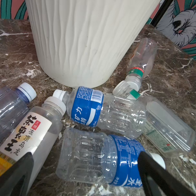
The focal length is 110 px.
With respect to the fingers, the green-labelled bottle at (141, 57) is located on the right.
With respect to the fingers, the tea bottle at (26, 135) is located on the left.
With respect to the fingers, the blue-labelled bottle at (100, 161) is located on the right.
Along the gripper's pointing direction, the tea bottle at (26, 135) lies ahead of the fingertips by 4 centimeters.
